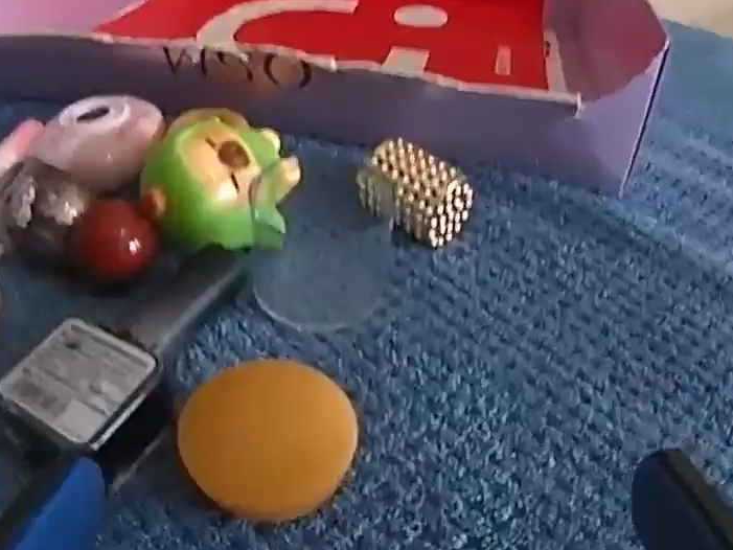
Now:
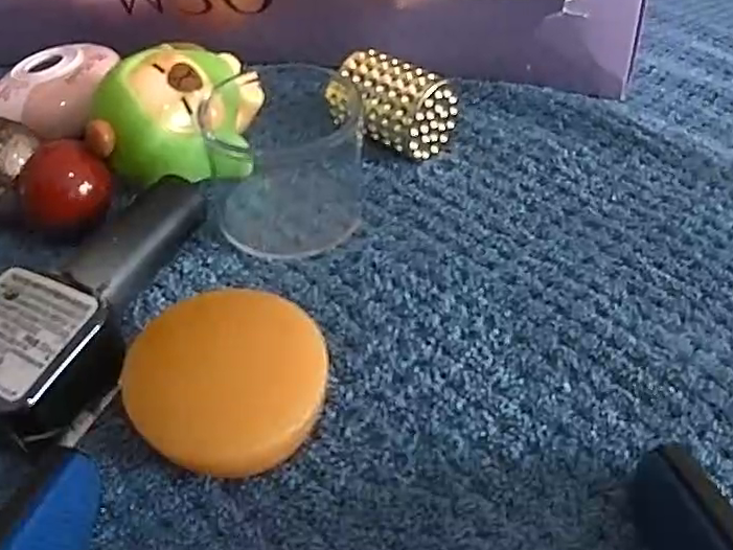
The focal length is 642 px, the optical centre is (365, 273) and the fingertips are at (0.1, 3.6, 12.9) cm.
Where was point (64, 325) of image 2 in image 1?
[124, 379]
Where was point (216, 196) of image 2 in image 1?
[252, 264]
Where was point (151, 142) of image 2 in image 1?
[198, 211]
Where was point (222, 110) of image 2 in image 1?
[267, 189]
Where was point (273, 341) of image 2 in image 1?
[307, 406]
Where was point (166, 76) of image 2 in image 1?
[217, 152]
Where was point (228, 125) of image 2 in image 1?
[269, 202]
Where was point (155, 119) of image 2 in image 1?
[204, 191]
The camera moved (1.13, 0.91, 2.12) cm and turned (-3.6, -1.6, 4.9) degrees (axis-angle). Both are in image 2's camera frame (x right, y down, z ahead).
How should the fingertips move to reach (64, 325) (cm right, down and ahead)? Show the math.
Match in image 1: (124, 379)
Lens distortion: too large to triangulate
Depth: about 11.6 cm
Right of the camera: about -5.9 cm
Down from the camera: about 1.0 cm
From the fingertips = (right, down, depth) - fingertips = (-5.9, 1.0, 11.6) - (0.1, 3.6, 12.9) = (-6.0, -2.6, -1.3) cm
Between the fingers? no
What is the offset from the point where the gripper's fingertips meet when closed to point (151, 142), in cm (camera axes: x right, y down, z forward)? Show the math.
Match in image 1: (198, 211)
Lens distortion: too large to triangulate
Depth: about 15.5 cm
Right of the camera: about -5.5 cm
Down from the camera: about -3.3 cm
From the fingertips = (right, down, depth) - fingertips = (-5.5, -3.3, 15.5) - (0.1, 3.6, 12.9) = (-5.6, -6.9, 2.6) cm
Between the fingers? no
